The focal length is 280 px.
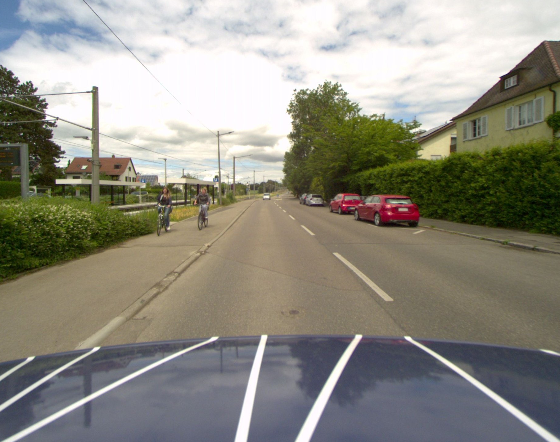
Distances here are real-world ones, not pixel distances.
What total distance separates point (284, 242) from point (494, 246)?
6.34 meters

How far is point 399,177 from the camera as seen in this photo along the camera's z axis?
1899cm

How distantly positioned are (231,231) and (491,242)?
9.32m

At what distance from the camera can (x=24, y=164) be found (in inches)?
358

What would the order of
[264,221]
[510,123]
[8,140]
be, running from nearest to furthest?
[264,221] → [510,123] → [8,140]

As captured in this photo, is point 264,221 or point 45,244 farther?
point 264,221

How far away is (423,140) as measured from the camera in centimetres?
3451

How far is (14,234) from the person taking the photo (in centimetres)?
508

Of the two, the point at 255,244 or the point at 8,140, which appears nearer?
the point at 255,244

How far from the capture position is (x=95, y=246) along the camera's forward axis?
7.69 m

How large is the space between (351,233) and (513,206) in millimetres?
5676

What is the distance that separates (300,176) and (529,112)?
50.5 m

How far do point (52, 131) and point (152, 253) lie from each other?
50.6 m

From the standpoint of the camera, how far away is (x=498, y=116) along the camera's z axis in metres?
19.7

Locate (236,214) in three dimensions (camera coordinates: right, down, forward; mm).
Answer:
(-3230, -500, 20000)

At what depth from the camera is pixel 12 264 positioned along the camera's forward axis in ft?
16.7

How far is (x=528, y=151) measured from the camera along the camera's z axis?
983 centimetres

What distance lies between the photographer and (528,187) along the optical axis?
9.68 meters

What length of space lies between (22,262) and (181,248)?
3735 millimetres

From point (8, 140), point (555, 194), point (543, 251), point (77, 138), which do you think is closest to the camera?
point (543, 251)

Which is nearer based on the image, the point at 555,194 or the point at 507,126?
the point at 555,194

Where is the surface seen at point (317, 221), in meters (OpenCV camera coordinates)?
(2.04, -0.04, 15.92)

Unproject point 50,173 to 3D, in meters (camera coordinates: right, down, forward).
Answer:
(-35.81, -7.38, 40.92)
